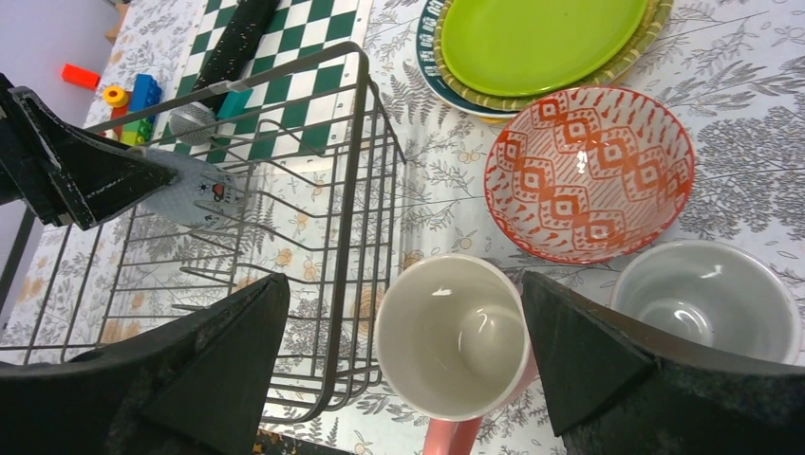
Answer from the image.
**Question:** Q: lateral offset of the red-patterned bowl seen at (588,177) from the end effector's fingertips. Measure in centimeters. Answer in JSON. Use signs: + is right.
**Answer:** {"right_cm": 12.9}

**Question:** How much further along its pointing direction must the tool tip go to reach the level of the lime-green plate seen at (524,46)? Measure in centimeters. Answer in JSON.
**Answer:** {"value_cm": 22.7}

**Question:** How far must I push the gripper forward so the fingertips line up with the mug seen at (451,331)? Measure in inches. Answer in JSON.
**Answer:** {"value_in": 2.0}

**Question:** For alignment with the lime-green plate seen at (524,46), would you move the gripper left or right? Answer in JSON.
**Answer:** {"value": "right"}

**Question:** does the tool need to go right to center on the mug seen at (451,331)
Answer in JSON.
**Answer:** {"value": true}

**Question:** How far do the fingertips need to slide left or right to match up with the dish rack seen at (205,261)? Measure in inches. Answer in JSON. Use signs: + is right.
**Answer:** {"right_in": -8.7}

